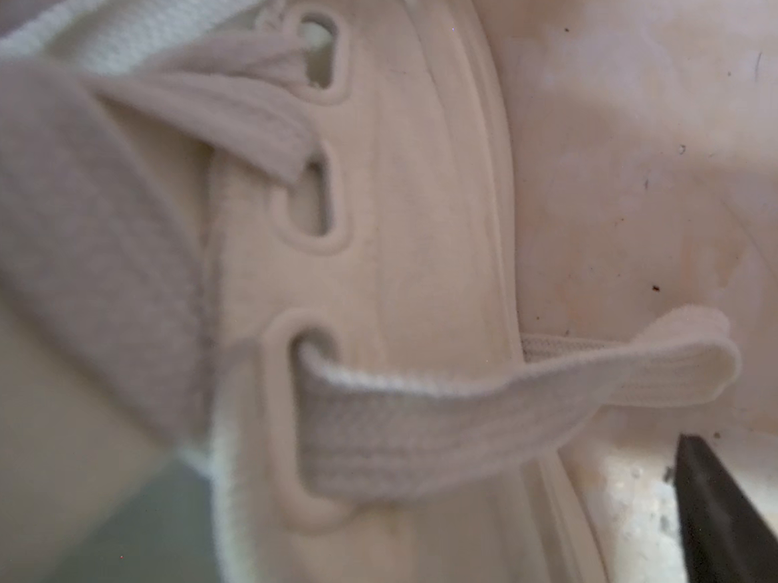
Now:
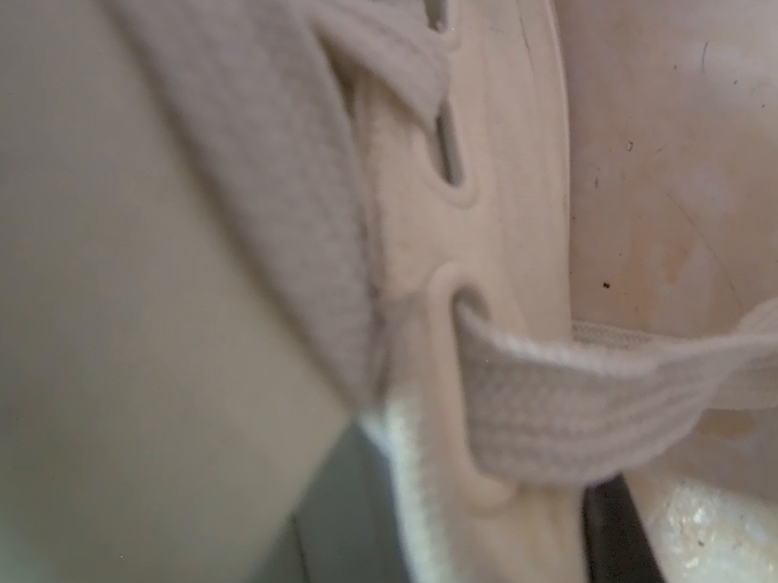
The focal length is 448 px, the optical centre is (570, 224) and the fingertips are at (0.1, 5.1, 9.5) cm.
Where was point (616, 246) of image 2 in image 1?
[666, 249]
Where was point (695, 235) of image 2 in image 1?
[746, 241]
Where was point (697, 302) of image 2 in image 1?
[748, 304]
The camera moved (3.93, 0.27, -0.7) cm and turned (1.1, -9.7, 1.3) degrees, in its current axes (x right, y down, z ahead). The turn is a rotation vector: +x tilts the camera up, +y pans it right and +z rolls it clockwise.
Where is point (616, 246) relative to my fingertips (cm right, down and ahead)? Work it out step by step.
In image 1: (666, 249)
Lens distortion: small
With the camera's turn undone = (666, 249) rotated by (-1.1, 9.7, -1.3) degrees = (750, 256)
Shift in x = 750 - 616 = 134 px
Pixels from centre = 750 - 570 = 180 px
Depth = (focal length · move right - pixels from centre · move ahead) / shift = (448 · 3.93 - 180 · (-0.7)) / 134 = (1760.64 - (-126)) / 134 = 1886.64 / 134 = 14.1 cm
Right of the camera = (x - centre x) · depth / focal length = (616 - 570) · 14.1 / 448 = 1.4 cm
Down from the camera = (y - centre y) · depth / focal length = (246 - 224) · 14.1 / 448 = 0.7 cm
From the fingertips = (right, down, depth) - fingertips = (1.4, 0.7, 14.1) - (0.1, 5.1, 9.5) = (1.3, -4.4, 4.6) cm
Between the fingers? no
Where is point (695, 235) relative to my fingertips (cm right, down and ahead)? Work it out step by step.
In image 1: (746, 241)
Lens distortion: small
With the camera's turn undone = (746, 241) rotated by (-1.1, 9.7, -1.3) degrees = (841, 246)
Shift in x = 841 - 695 = 146 px
Pixels from centre = 841 - 570 = 271 px
Depth = (focal length · move right - pixels from centre · move ahead) / shift = (448 · 3.93 - 271 · (-0.7)) / 146 = (1760.64 - (-189.7)) / 146 = 1950.34 / 146 = 13.4 cm
Right of the camera = (x - centre x) · depth / focal length = (695 - 570) · 13.4 / 448 = 3.7 cm
Down from the camera = (y - centre y) · depth / focal length = (235 - 224) · 13.4 / 448 = 0.3 cm
From the fingertips = (right, down, depth) - fingertips = (3.7, 0.3, 13.4) - (0.1, 5.1, 9.5) = (3.6, -4.8, 3.9) cm
Between the fingers? no
